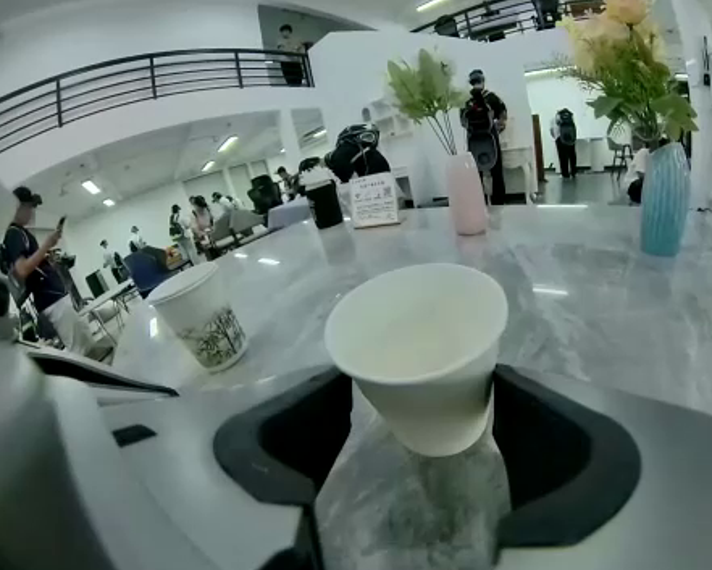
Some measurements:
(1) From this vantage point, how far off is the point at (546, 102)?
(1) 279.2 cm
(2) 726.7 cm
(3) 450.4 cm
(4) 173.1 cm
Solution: (1)
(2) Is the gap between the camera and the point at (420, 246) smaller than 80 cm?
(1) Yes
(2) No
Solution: (1)
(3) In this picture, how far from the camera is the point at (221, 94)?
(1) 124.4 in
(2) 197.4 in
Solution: (1)
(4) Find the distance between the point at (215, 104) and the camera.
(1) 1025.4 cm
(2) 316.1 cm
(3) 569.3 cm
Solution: (2)
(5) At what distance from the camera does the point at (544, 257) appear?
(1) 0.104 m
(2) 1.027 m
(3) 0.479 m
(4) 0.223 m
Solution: (4)
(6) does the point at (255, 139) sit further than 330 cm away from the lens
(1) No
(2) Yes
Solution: (2)
